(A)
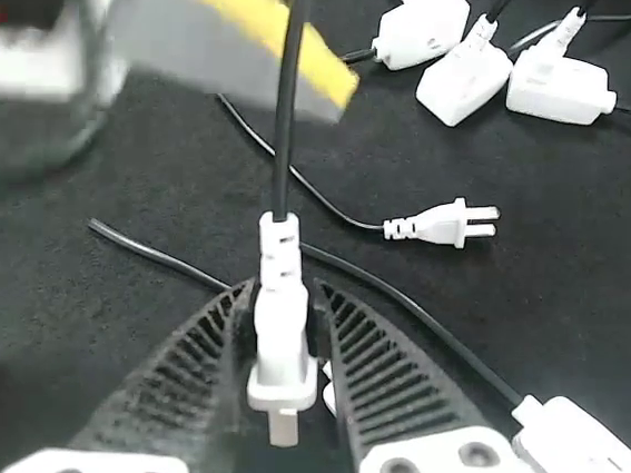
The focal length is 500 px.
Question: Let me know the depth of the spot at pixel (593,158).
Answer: 27.4 cm

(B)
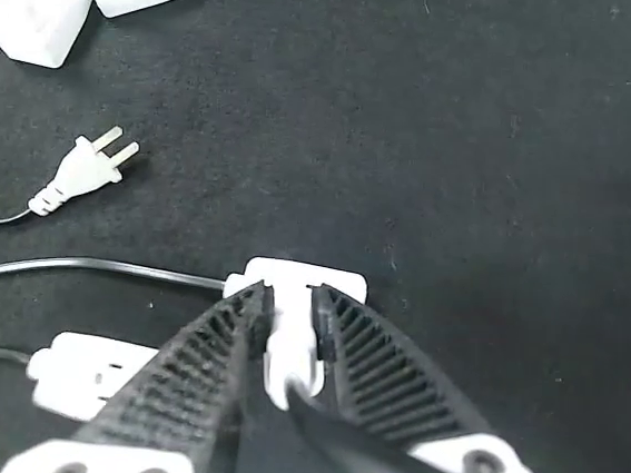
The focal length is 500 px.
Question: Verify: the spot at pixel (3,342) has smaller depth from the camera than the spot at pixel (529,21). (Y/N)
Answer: Y

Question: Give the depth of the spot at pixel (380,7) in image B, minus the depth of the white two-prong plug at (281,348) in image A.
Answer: 14.5 cm

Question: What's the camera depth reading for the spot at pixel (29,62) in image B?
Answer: 25.7 cm

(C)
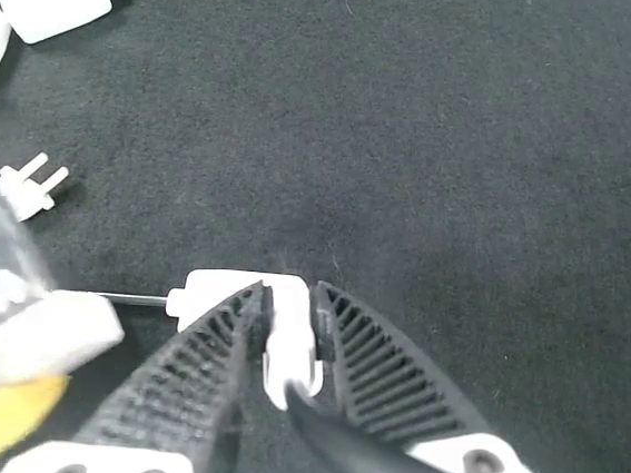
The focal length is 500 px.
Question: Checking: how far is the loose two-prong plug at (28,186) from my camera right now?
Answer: 21.8 cm

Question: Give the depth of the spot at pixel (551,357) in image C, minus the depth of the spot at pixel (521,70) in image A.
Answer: -7.0 cm

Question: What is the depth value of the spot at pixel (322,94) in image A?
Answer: 12.2 cm

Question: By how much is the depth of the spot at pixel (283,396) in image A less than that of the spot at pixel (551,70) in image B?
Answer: 12.8 cm

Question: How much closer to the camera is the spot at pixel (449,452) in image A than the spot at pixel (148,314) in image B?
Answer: 13.8 cm

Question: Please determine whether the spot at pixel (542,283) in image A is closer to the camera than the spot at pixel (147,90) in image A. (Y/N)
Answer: Y

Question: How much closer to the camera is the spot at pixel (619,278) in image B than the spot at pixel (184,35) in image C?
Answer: 4.9 cm

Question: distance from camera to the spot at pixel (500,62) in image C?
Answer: 25.6 cm

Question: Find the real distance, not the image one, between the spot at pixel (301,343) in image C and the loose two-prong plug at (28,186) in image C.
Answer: 16.2 cm

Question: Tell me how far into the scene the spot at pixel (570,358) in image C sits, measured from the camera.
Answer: 20.7 cm

